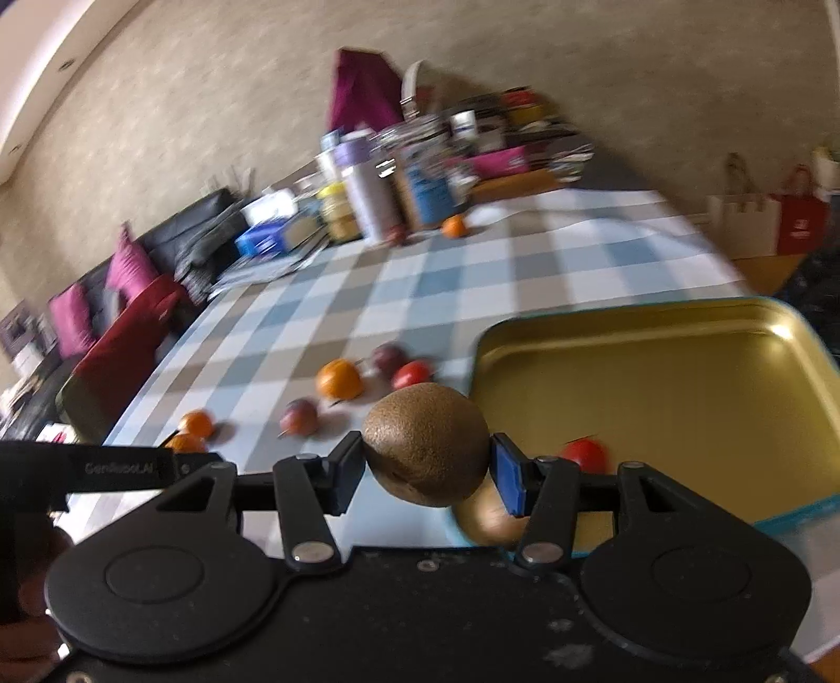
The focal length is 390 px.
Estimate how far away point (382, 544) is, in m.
0.245
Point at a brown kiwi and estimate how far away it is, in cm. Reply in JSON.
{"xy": [427, 437], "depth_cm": 12.2}
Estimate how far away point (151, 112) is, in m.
1.550
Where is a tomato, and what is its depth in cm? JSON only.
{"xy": [587, 451], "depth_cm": 22.5}
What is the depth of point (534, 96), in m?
1.339
